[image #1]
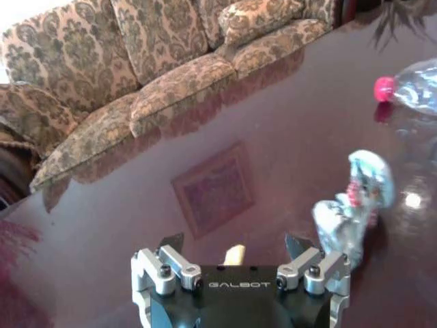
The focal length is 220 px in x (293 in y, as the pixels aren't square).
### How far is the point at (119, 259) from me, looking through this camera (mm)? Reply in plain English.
It's roughly 365 mm from the lens.

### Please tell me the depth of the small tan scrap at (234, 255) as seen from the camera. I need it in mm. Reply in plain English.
Estimated at 253 mm.

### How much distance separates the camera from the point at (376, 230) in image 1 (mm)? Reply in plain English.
Looks like 247 mm.

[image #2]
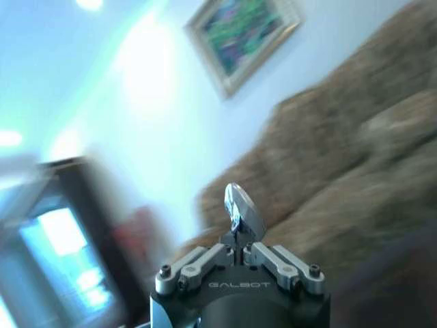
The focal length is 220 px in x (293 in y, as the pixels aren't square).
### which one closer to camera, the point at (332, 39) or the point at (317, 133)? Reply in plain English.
That's the point at (317, 133).

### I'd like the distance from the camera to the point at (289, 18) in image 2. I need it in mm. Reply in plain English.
The depth is 1479 mm.

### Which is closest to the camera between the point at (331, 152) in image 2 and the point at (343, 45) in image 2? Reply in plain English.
The point at (331, 152) in image 2 is nearer.

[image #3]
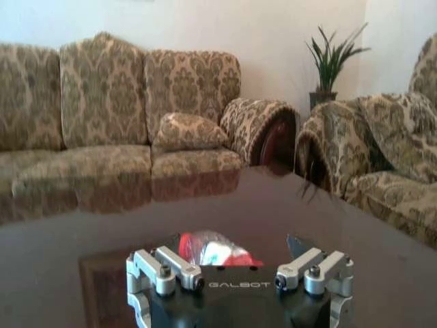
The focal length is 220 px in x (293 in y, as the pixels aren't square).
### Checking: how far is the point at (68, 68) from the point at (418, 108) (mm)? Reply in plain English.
Straight line: 1972 mm.

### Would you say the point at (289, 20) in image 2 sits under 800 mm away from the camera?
Nope.

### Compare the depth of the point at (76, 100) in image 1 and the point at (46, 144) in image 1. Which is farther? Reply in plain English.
That would be the point at (76, 100) in image 1.

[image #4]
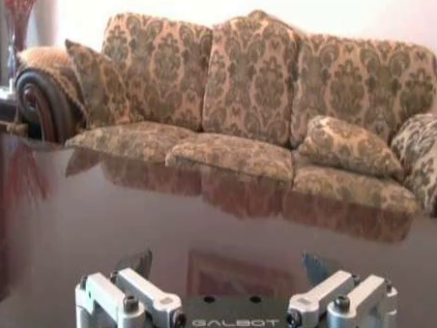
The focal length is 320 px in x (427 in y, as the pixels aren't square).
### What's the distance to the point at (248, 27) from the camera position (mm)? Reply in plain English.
Looks like 1901 mm.

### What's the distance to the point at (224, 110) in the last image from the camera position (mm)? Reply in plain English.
Looks like 1891 mm.

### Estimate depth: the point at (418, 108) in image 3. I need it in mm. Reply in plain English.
It's roughly 1004 mm from the lens.

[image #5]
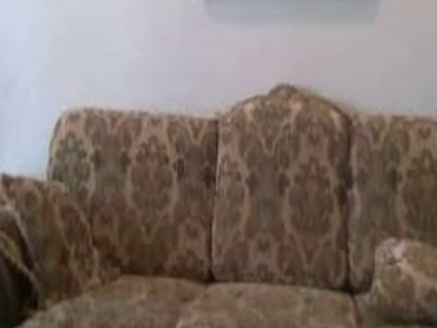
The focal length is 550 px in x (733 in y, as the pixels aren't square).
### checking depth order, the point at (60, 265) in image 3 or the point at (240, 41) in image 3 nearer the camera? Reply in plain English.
The point at (60, 265) in image 3 is closer to the camera.

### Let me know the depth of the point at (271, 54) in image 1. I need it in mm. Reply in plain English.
1083 mm from the camera.

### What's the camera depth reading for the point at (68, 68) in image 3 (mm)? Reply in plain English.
About 1449 mm.

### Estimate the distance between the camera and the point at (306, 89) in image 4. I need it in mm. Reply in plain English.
Depth: 1818 mm.

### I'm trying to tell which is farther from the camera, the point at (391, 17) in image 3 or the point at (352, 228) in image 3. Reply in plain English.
the point at (391, 17) in image 3

